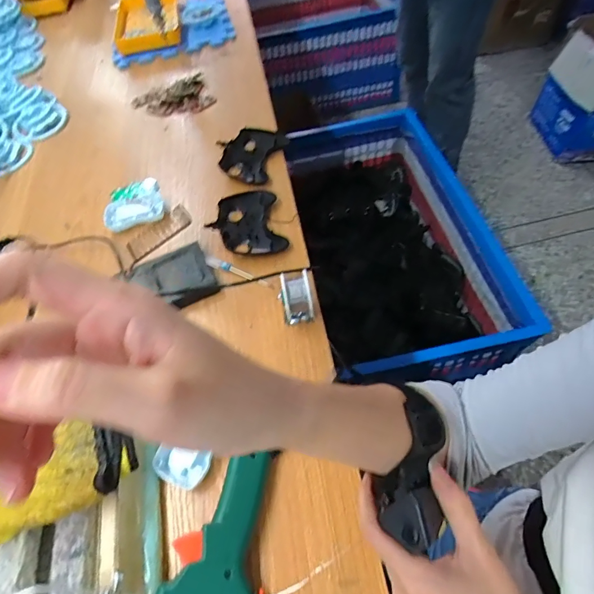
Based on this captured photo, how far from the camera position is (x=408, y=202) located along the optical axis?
135.5 centimetres

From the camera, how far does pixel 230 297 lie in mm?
529

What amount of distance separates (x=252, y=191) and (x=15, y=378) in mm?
520

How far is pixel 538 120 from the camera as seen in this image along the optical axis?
1808 millimetres

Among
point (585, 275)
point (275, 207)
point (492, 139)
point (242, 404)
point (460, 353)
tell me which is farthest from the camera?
point (492, 139)

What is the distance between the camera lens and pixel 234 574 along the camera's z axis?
1.062 ft

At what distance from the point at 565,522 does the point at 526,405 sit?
0.10 metres

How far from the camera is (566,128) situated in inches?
64.94

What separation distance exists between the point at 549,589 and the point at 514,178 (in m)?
1.69

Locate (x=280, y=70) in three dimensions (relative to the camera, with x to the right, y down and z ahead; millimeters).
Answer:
(-74, -1042, 1836)

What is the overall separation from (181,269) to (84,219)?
227 millimetres

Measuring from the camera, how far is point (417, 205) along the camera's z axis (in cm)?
129.4

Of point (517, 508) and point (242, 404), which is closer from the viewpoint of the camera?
point (242, 404)

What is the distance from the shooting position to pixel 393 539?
24.8cm

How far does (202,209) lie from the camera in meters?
0.62

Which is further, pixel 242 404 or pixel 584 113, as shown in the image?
pixel 584 113

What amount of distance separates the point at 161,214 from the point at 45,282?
504 millimetres

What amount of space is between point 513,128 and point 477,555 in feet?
6.74

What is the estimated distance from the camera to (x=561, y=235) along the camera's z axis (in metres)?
1.48

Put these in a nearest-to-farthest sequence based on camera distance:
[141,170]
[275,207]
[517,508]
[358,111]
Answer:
[517,508]
[275,207]
[141,170]
[358,111]

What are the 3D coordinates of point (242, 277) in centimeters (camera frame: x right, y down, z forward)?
(-7.3, -2.6, 52.9)

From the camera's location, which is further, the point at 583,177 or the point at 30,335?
the point at 583,177

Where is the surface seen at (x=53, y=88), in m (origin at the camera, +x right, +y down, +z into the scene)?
(-0.545, -0.467, 0.891)
